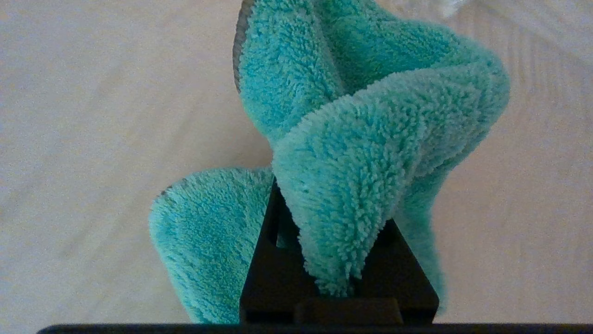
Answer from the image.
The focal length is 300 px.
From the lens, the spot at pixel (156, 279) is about 132 mm away.
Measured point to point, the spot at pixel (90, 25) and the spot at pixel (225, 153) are 115 mm apart.
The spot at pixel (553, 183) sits 210 mm from the camera.
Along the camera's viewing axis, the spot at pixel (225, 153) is 163 mm out.
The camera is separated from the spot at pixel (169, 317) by 130 mm.
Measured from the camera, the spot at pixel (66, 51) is 166 mm away.
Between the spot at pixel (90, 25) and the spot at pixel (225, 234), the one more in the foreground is the spot at pixel (225, 234).
